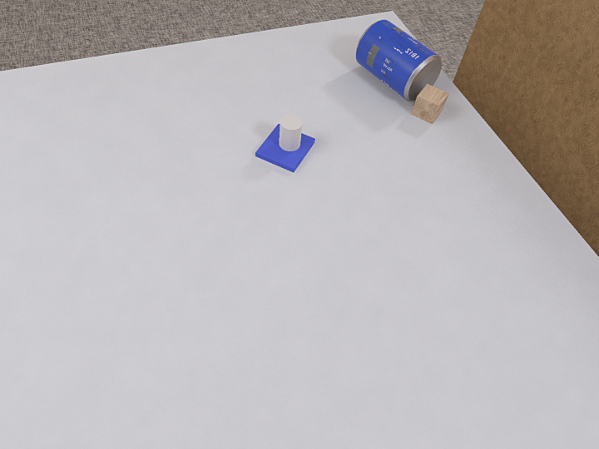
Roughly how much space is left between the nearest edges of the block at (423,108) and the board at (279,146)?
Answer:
around 157 millimeters
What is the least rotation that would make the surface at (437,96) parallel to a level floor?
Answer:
around 0 degrees
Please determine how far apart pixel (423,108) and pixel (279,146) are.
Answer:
around 216 millimeters
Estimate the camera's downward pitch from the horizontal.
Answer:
around 54 degrees
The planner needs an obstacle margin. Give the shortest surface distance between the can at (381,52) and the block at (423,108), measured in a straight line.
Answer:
around 4 millimeters
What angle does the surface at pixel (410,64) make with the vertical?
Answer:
around 48 degrees
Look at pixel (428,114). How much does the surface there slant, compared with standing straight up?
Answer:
around 0 degrees
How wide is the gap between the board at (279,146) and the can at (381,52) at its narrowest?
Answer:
around 150 millimeters
